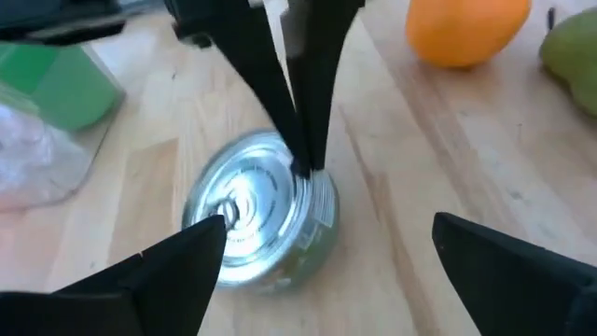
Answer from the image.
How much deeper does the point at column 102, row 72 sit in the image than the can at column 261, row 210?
0.151 m.
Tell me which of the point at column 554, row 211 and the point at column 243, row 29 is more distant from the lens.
The point at column 554, row 211.
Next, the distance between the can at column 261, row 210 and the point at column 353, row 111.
0.120 m.
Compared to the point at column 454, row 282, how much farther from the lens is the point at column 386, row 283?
0.063 m.
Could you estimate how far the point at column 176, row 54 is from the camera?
0.343 m.
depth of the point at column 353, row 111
0.229 m.
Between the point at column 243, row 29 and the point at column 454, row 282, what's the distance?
0.104 m.
